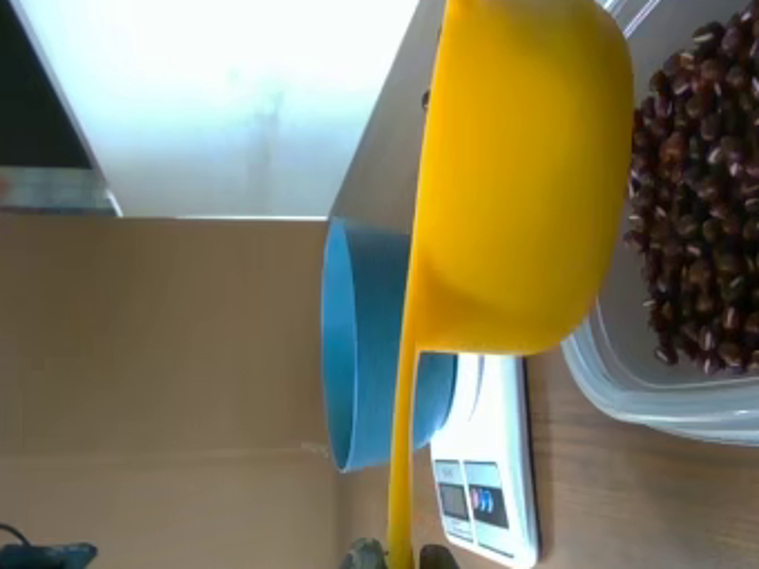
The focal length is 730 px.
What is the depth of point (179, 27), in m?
0.716
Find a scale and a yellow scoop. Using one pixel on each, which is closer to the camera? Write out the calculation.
Scale: pixel (478, 445), depth ≈ 44.9 cm
Yellow scoop: pixel (530, 110), depth ≈ 10.3 cm
Comparison: 10.3 < 44.9
Answer: yellow scoop
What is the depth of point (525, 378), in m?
0.437
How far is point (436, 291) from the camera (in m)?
0.106
